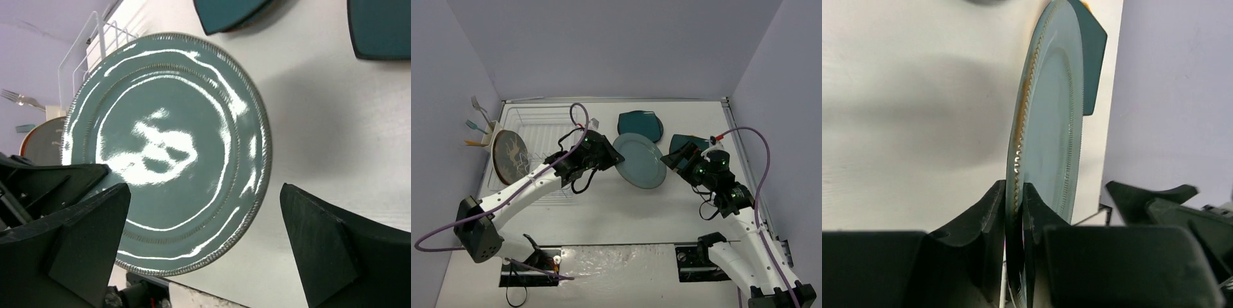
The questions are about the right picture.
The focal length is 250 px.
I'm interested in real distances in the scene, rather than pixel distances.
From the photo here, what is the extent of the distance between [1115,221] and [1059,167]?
58.0 centimetres

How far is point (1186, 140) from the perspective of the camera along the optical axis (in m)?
0.580

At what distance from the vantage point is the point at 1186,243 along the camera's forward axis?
33 millimetres

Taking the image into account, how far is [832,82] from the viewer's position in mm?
234

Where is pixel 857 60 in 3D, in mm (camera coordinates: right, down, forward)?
(-165, -96, 244)

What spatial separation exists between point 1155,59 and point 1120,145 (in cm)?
23.0

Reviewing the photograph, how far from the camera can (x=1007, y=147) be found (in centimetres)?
40.6

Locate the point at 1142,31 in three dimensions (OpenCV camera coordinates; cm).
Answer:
(29.4, -31.6, 61.8)

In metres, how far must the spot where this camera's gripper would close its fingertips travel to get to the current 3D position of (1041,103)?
0.077

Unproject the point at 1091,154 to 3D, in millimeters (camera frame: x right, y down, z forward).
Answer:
(160, -9, 604)

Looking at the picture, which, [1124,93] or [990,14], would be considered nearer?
[990,14]

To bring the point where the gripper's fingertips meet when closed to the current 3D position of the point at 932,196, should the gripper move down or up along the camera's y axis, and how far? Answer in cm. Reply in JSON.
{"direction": "down", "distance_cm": 3.4}

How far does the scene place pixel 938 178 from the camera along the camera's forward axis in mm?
330

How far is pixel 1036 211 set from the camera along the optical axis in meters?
0.096

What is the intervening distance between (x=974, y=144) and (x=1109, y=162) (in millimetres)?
484

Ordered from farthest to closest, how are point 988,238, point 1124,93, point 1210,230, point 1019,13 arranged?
point 1124,93
point 1019,13
point 1210,230
point 988,238

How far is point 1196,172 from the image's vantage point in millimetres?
574

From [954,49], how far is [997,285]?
0.966ft

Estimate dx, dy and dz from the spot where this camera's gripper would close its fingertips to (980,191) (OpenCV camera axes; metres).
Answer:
(-0.062, 0.034, 0.235)

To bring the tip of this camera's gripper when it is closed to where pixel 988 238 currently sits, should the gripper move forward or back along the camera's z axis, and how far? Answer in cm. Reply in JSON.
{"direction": "back", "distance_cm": 7.3}

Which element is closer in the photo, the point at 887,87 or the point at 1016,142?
the point at 1016,142

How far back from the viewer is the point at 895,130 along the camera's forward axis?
0.923 feet

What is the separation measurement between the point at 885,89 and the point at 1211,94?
24.36 inches

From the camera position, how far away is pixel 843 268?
0.031m

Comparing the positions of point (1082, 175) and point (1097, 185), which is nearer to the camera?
point (1082, 175)

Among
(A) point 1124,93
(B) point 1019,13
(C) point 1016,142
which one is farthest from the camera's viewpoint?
(A) point 1124,93

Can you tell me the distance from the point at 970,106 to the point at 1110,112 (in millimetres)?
412
